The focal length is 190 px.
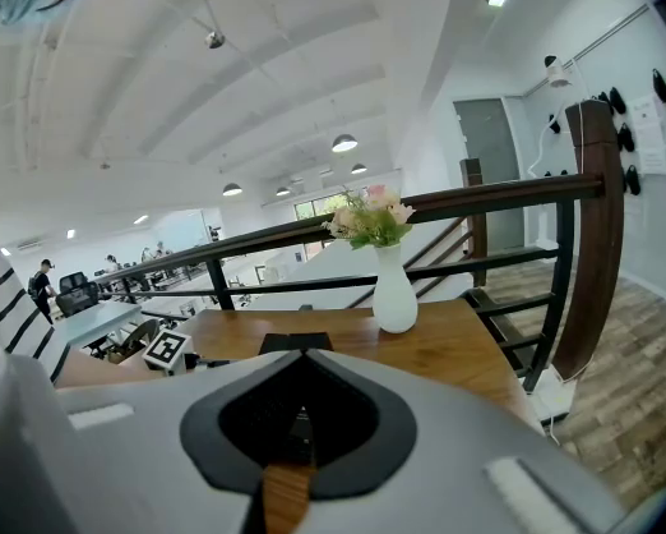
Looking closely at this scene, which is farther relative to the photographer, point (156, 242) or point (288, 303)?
point (156, 242)

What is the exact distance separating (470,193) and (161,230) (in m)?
5.689

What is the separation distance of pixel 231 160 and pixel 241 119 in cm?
162.2

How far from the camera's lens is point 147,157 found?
2914 mm

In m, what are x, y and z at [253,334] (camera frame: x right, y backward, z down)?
(-0.247, -0.559, 0.216)

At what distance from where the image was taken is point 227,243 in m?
0.676

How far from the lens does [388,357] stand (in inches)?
15.68

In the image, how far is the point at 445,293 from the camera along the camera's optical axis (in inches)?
73.67

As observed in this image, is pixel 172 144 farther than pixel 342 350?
Yes

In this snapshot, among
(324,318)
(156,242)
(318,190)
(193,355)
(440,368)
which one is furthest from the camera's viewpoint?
(318,190)

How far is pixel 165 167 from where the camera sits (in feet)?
11.163

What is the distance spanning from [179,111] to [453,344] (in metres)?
4.792

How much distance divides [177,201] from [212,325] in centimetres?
507.7

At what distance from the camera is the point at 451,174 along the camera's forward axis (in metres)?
2.529

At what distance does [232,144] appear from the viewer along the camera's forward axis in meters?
3.982

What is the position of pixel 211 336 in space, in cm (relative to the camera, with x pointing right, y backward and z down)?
(-40.7, -55.8, 24.4)

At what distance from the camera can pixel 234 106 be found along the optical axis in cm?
282.7

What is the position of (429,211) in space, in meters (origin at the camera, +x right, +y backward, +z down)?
(0.270, -0.507, -0.150)

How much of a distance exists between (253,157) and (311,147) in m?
1.749

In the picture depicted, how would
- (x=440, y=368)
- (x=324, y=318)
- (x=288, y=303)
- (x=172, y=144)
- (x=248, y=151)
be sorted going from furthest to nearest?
(x=248, y=151) > (x=172, y=144) > (x=288, y=303) > (x=324, y=318) > (x=440, y=368)

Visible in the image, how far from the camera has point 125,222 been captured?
2.840m

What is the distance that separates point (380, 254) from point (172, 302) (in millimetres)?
4214

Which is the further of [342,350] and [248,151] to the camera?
[248,151]
